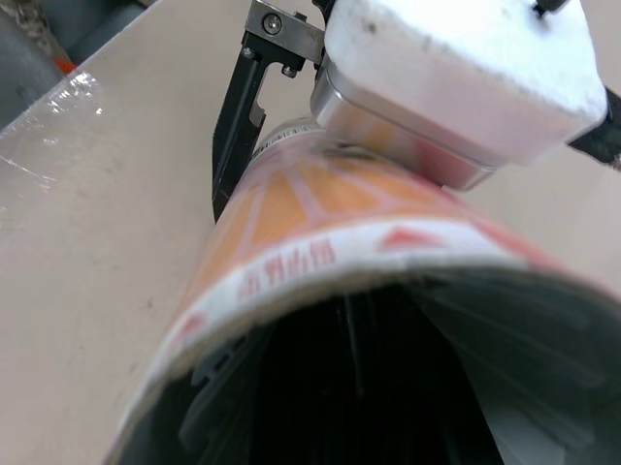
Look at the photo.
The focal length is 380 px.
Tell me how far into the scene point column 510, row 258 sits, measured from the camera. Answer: 4.3 cm
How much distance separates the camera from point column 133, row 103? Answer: 17.9 cm
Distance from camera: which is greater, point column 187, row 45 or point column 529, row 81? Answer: point column 187, row 45
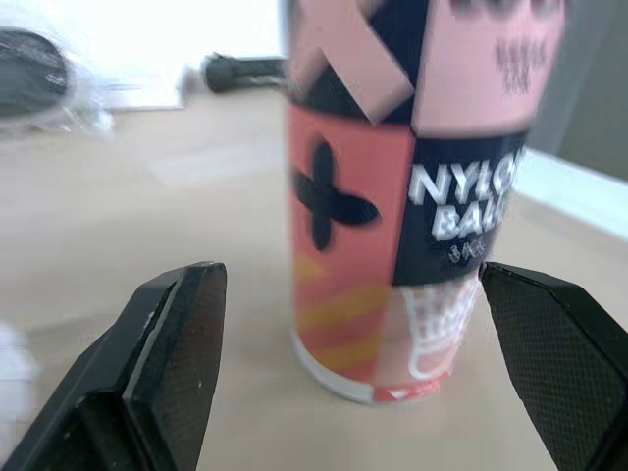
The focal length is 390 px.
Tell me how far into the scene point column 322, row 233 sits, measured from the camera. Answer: 10.0 cm
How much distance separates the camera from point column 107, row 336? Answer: 6.1 cm
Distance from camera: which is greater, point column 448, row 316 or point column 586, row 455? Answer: point column 448, row 316
